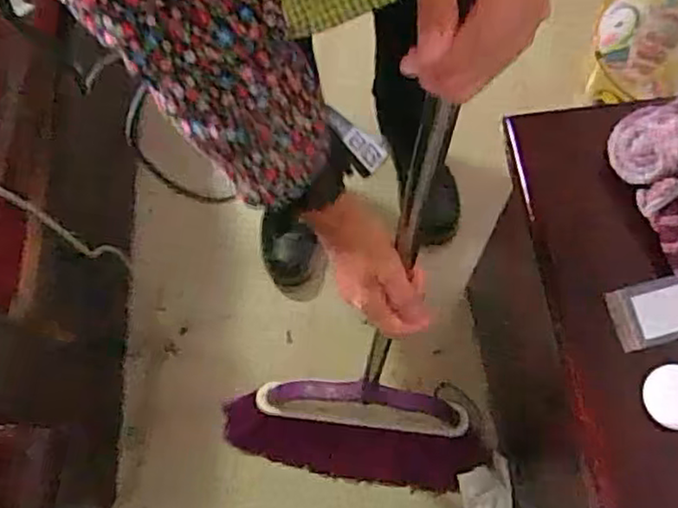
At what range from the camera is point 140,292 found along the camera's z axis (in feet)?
3.44

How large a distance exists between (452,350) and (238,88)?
683 mm

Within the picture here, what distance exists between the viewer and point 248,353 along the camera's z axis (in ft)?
3.57

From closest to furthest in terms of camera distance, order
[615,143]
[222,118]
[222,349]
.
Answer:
[222,118], [615,143], [222,349]

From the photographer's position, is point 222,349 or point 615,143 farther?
point 222,349

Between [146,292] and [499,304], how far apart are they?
54.1 cm

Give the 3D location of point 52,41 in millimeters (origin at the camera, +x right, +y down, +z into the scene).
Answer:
(-349, -259, 816)

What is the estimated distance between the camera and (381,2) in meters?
0.70

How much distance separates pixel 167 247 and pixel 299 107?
661 millimetres

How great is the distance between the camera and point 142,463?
0.97 m

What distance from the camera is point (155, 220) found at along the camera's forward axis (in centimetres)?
107.6

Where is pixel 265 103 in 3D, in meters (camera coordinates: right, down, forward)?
(-0.049, -0.100, 0.444)

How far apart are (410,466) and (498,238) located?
36.2cm

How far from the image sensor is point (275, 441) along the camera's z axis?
98.6 cm

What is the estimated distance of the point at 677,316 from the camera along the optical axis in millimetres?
538

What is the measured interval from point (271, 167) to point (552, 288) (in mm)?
268

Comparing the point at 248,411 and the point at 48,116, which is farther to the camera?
the point at 248,411

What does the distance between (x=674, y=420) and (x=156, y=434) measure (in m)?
0.73

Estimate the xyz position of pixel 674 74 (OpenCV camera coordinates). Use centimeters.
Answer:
(52.2, -28.0, 102.7)

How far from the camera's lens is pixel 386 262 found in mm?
537

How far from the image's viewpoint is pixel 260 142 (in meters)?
0.47

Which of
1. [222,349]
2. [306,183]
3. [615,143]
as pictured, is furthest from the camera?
[222,349]

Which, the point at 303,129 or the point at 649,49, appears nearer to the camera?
the point at 303,129
